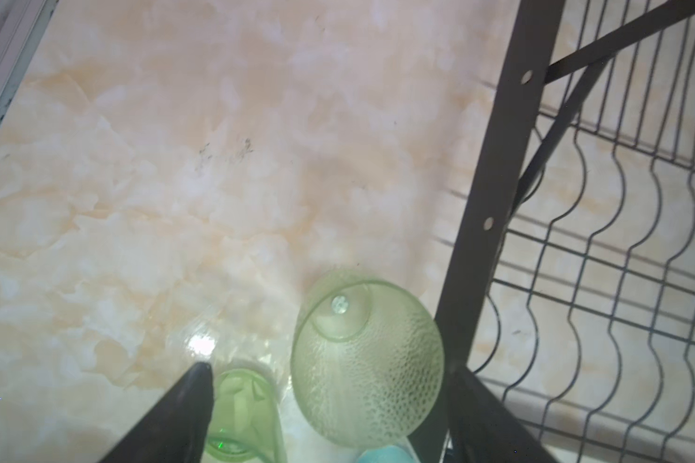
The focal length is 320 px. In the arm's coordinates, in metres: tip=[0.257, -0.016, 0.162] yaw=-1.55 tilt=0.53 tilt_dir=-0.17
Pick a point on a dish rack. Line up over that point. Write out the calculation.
Dish rack: at (615, 294)
Going straight down, the gripper lands at: (301, 281)
Error right in the image ≈ 0.265 m
Error up in the image ≈ -0.016 m
Image right, in the arm's axes = (cos(yaw), sin(yaw)) = (cos(-1.55), sin(-1.55)) = (0.021, -1.000)
Image up, in the arm's axes = (-sin(yaw), cos(yaw)) = (1.000, 0.021)
Move = error right * image right + error up * image up = 0.265 * (0.021, -1.000) + (-0.016) * (1.000, 0.021) = (-0.010, -0.265) m
Goal = tip + move = (0.257, -0.016) + (-0.010, -0.265) = (0.247, -0.281) m
Distance to move = sqrt((-0.010)^2 + (-0.265)^2) = 0.265 m
Lined up before the move (within 0.02 m)? 0.265 >= 0.02, so no
